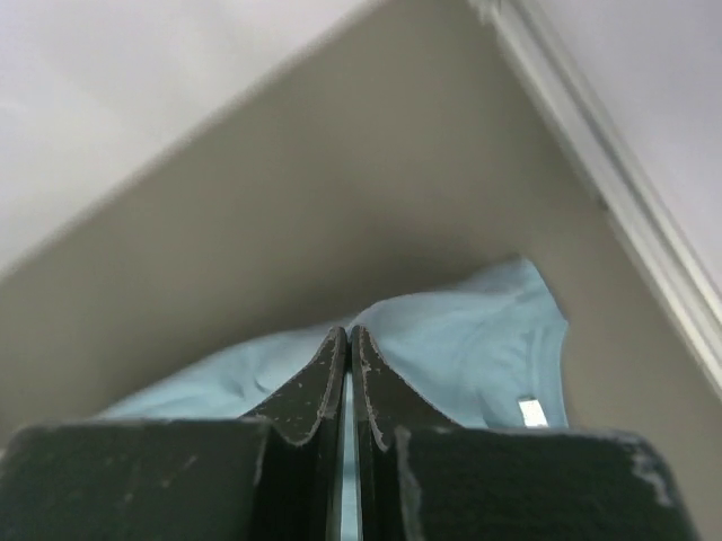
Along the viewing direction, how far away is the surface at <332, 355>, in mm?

Roughly 112 mm.

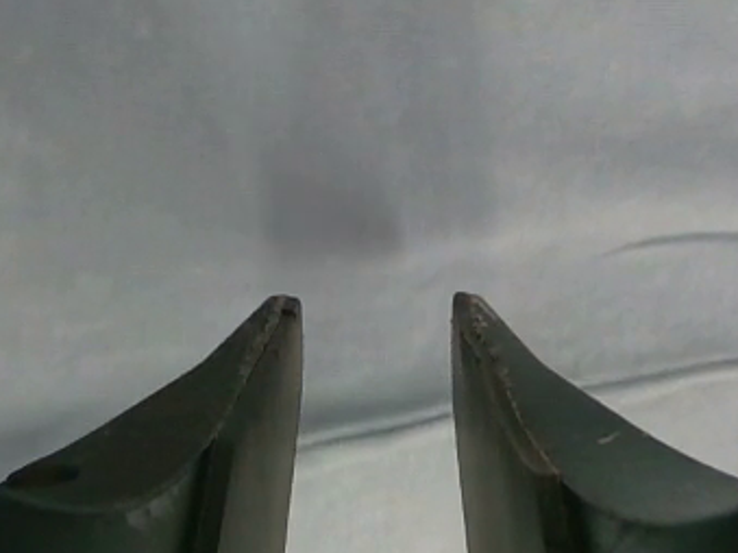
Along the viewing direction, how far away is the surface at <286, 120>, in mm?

Roughly 153 mm.

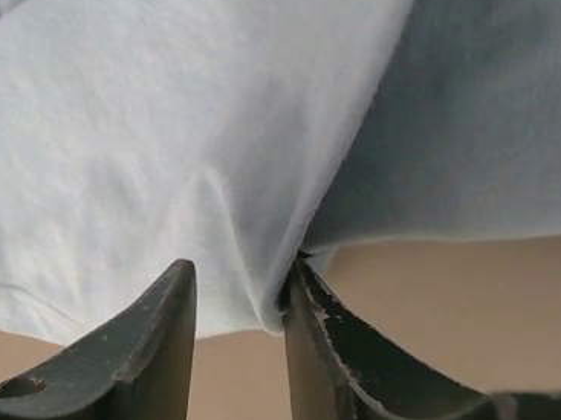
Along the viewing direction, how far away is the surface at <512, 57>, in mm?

Roughly 138 mm.

